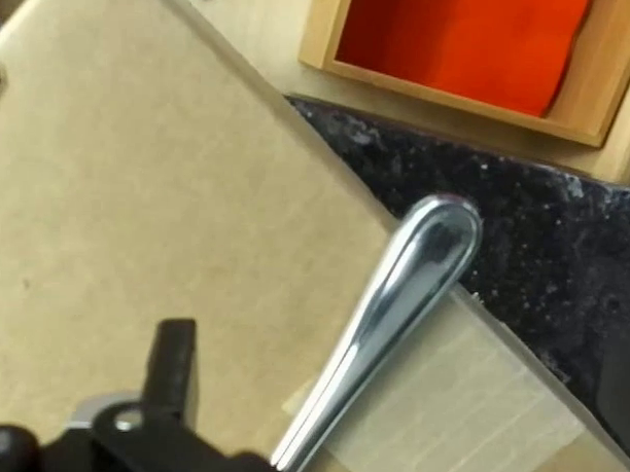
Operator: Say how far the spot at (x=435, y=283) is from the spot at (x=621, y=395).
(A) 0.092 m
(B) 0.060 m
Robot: B
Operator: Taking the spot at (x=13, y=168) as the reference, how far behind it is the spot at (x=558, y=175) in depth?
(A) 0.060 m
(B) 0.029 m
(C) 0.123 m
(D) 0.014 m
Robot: C
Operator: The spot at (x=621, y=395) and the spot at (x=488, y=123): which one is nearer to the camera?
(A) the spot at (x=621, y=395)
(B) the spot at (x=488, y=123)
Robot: A
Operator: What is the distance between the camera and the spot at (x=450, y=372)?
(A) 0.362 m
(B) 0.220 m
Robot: B
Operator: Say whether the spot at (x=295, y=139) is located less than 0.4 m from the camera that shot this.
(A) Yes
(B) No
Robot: A
